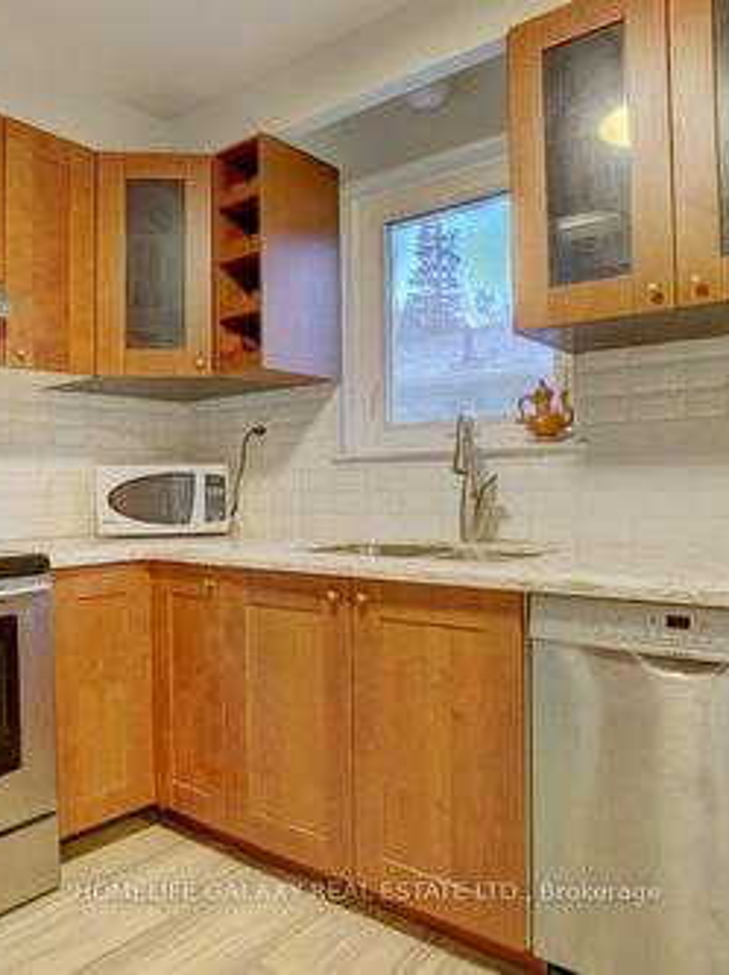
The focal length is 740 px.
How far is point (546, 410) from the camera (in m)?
2.07
